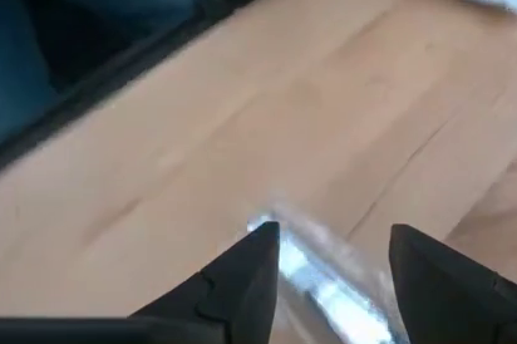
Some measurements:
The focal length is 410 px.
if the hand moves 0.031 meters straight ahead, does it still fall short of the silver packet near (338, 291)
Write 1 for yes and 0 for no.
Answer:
0
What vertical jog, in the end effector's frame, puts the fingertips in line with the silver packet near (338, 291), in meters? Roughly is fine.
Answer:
0.03 down
